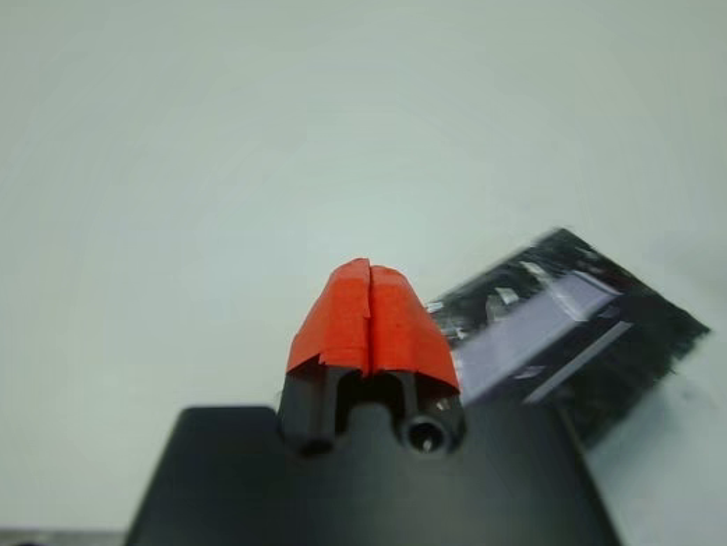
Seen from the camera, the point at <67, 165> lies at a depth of 20.5 cm.
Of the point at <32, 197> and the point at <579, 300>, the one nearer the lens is the point at <579, 300>.
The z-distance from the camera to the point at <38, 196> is 19.0 cm.
